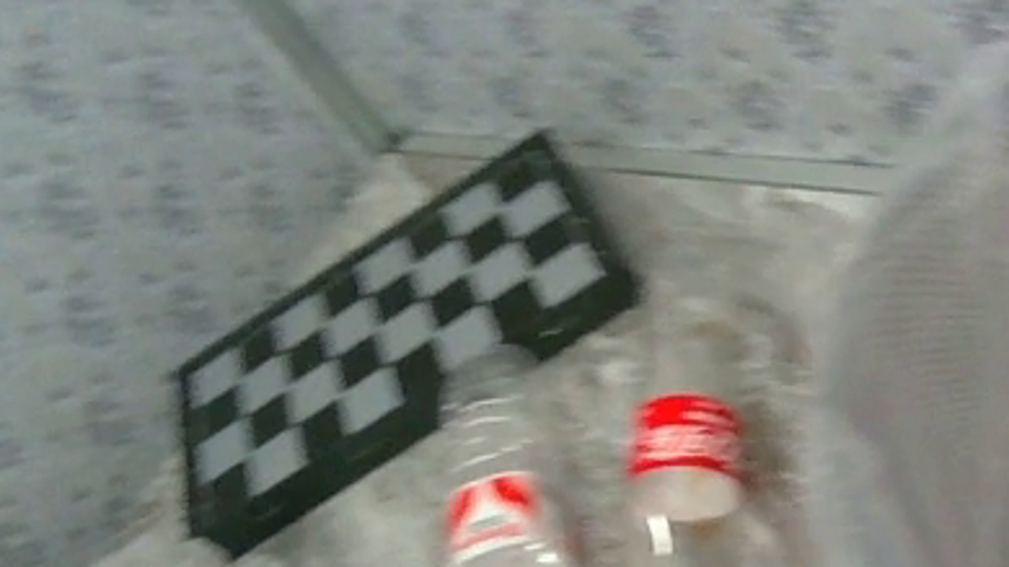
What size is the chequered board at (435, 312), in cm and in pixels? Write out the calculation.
Actual span ~ 35.0 cm
Edge pixels: (186, 473), (593, 212)
Span in the image = sqrt((593 - 186)**2 + (473 - 212)**2) = 483 px
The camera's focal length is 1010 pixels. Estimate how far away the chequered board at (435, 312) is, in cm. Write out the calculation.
Depth = focal length * actual span / span in the image = 1010 * 35.0 / 483 = 73.2 cm
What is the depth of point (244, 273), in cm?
90.1
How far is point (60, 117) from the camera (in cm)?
75.2
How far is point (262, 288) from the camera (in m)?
0.919
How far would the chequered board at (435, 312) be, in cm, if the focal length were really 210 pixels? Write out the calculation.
Depth = focal length * actual span / span in the image = 210 * 35.0 / 483 = 15.2 cm
